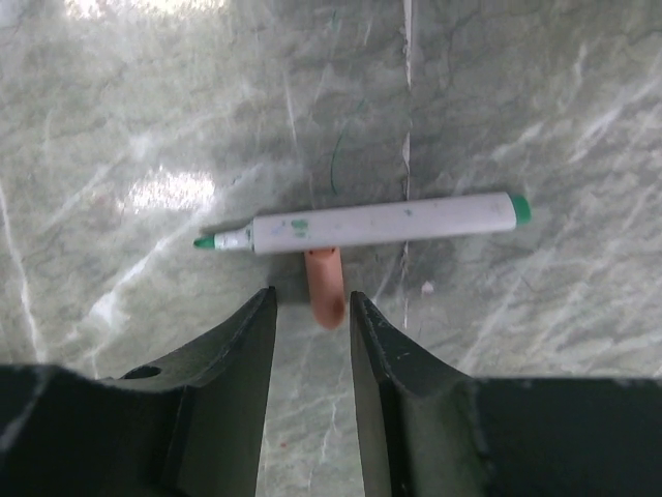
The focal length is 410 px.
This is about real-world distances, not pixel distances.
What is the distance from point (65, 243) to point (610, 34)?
0.18 metres

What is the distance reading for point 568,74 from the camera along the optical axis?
0.12 metres

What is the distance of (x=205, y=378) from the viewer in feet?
0.23

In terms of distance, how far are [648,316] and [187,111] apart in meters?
0.21

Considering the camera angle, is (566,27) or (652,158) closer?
(566,27)

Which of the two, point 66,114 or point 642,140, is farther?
point 642,140

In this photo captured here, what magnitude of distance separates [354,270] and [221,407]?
0.08 metres

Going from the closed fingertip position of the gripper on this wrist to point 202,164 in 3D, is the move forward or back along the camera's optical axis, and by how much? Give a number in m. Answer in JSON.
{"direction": "back", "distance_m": 0.023}

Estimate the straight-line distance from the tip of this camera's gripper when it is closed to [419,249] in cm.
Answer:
4.3

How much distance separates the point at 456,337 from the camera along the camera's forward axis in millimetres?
174

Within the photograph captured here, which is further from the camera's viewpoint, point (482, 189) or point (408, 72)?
point (482, 189)

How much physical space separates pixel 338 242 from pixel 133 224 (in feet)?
0.22

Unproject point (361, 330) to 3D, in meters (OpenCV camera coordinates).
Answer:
(0.008, 0.021, 0.105)

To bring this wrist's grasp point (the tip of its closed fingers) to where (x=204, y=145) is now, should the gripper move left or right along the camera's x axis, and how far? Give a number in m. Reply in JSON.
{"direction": "left", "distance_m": 0.032}

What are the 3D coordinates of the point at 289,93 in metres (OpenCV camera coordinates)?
(-0.012, -0.046, 0.118)

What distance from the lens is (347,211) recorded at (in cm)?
13.4

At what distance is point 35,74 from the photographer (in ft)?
0.36

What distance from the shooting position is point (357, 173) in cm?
13.3

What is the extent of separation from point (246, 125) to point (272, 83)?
15mm

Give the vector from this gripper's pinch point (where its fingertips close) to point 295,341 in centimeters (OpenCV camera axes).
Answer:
(-0.8, 1.9, 1.7)

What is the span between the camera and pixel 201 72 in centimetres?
11.3

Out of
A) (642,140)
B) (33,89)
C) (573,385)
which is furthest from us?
(642,140)

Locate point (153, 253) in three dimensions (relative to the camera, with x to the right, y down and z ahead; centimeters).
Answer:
(-6.1, 0.1, 13.9)

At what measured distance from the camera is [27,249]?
13.4 centimetres

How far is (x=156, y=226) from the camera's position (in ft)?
0.44

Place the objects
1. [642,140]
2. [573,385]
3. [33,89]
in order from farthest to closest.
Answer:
1. [642,140]
2. [33,89]
3. [573,385]

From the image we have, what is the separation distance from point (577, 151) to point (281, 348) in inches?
5.17
